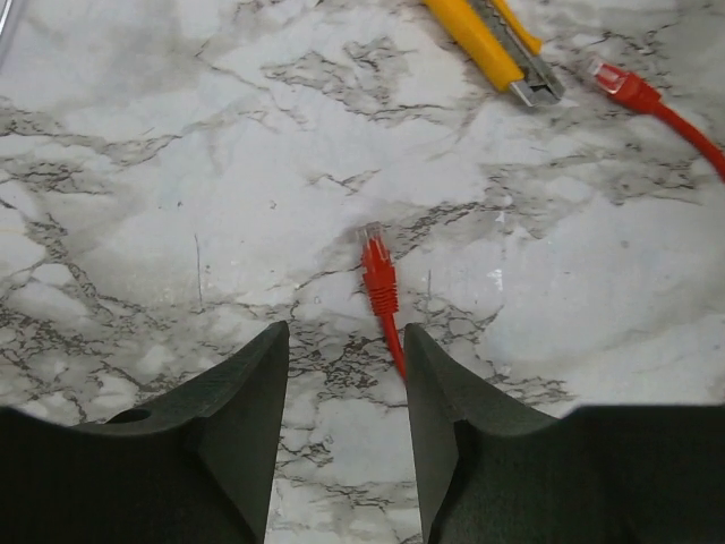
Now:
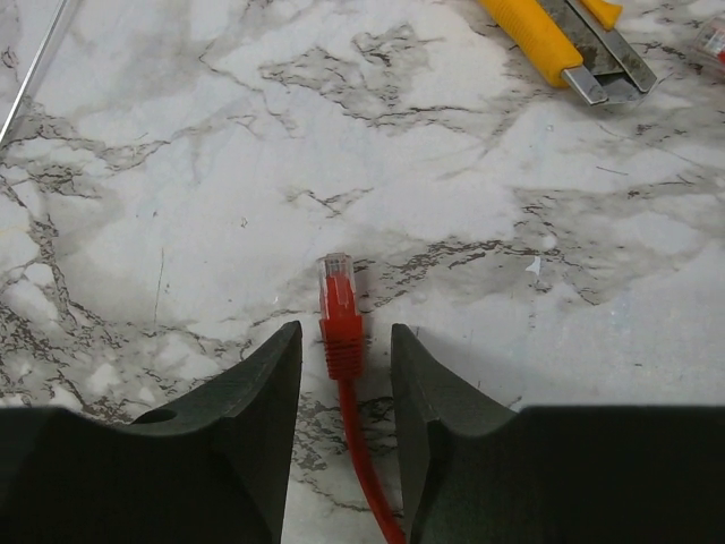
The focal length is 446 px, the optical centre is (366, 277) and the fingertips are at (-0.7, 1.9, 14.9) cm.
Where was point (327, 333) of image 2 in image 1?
[370, 282]
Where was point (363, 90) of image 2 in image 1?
[359, 90]
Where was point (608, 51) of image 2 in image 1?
[536, 70]
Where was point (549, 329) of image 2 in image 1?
[515, 258]
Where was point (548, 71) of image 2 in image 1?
[501, 82]
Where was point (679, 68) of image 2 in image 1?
[570, 80]
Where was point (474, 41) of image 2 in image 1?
[439, 54]
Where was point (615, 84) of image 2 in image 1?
[540, 92]
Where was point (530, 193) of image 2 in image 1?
[492, 167]
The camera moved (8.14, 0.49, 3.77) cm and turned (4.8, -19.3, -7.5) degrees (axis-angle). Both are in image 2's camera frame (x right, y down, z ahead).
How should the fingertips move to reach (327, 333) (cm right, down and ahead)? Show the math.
Match in image 1: (370, 282)
Lens distortion: small
Corrected for the turn = (370, 282) rotated by (-4.8, 19.3, 7.5) degrees = (523, 332)
Parallax in x = 523 - 327 = 196 px
Pixels from centre = 523 - 366 = 157 px
Depth = (focal length × move right - pixels from centre × move ahead) / parallax = (446 × 8.14 - 157 × 3.77) / 196 = (3630.44 - 591.89) / 196 = 3038.55 / 196 = 15.5 cm
Right of the camera = (x - centre x) × depth / focal length = (327 - 366) × 15.5 / 446 = -1.4 cm
Down from the camera = (y - centre y) × depth / focal length = (333 - 277) × 15.5 / 446 = 1.9 cm
Offset = (right, down, depth) - fingertips = (-1.4, 1.9, 15.5) - (-0.7, 1.9, 14.9) = (-0.7, 0.0, 0.6) cm
Is that point where the fingertips would close? yes
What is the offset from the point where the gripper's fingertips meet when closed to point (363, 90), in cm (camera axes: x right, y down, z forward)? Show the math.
Match in image 1: (359, 90)
Lens distortion: small
Corrected for the turn = (359, 90) rotated by (-4.8, 19.3, 7.5) degrees = (535, 133)
Parallax in x = 535 - 363 = 172 px
Pixels from centre = 535 - 366 = 169 px
Depth = (focal length × move right - pixels from centre × move ahead) / parallax = (446 × 8.14 - 169 × 3.77) / 172 = (3630.44 - 637.13) / 172 = 2993.31 / 172 = 17.4 cm
Right of the camera = (x - centre x) × depth / focal length = (363 - 366) × 17.4 / 446 = -0.1 cm
Down from the camera = (y - centre y) × depth / focal length = (90 - 277) × 17.4 / 446 = -7.3 cm
Offset = (right, down, depth) - fingertips = (-0.1, -7.3, 17.4) - (-0.7, 1.9, 14.9) = (0.6, -9.2, 2.5) cm
Is that point where the fingertips would close? no
